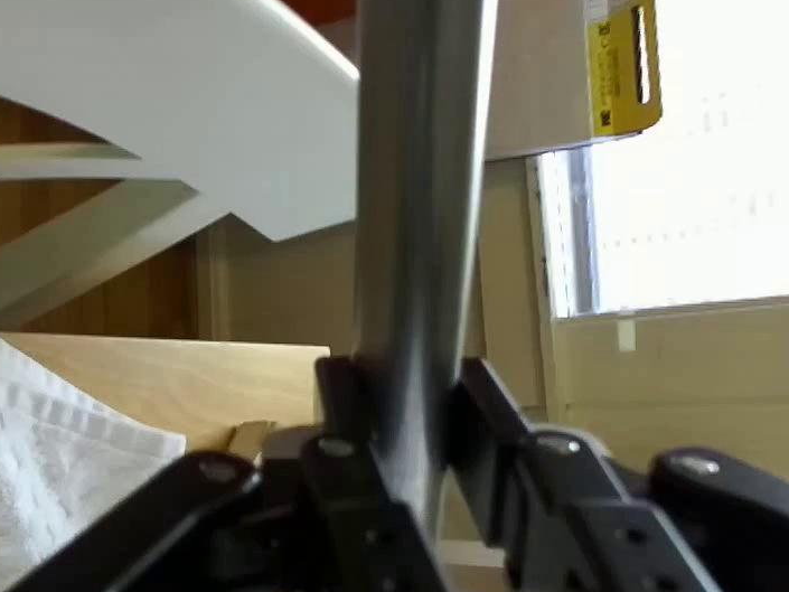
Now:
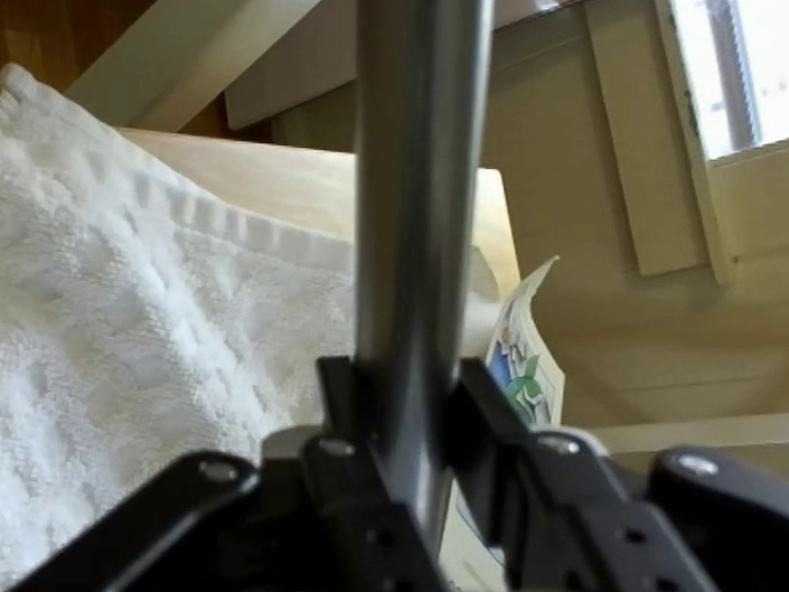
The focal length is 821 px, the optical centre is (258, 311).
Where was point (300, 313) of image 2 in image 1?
[120, 482]
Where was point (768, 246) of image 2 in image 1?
[594, 400]
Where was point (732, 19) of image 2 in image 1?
[587, 202]
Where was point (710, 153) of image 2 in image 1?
[556, 312]
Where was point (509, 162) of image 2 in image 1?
hidden
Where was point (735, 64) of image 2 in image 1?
[585, 241]
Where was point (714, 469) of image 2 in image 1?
on the gripper
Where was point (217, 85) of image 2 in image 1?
[101, 277]
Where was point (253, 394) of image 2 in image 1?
hidden
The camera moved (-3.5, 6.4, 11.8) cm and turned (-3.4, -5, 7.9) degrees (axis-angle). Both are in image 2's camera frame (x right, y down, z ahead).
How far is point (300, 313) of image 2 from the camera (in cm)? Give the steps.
Match in image 1: (120, 482)
Lens distortion: small
With the camera's turn undone = (120, 482) rotated by (3.4, 5, -7.9) degrees = (215, 443)
Disparity in y = 443 - 313 = 130 px
Pixels from centre = 443 - 311 = 132 px
Depth = (focal length * move down - pixels from centre * move ahead) / disparity = (821 * 6.4 - 132 * 11.8) / 130 = (5254.4 - 1557.6) / 130 = 3696.8 / 130 = 28.4 cm
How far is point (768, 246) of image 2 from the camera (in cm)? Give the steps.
Match in image 1: (594, 400)
Lens distortion: small
With the camera's turn undone = (594, 400) rotated by (3.4, 5, -7.9) degrees = (686, 300)
Disparity in x = 686 - 768 = -82 px
Pixels from centre = 686 - 258 = 428 px
Depth = (focal length * move right - pixels from centre * move ahead) / disparity = (821 * (-3.5) - 428 * 11.8) / (-82) = (-2873.5 - 5050.4) / (-82) = -7923.9 / (-82) = 96.6 cm
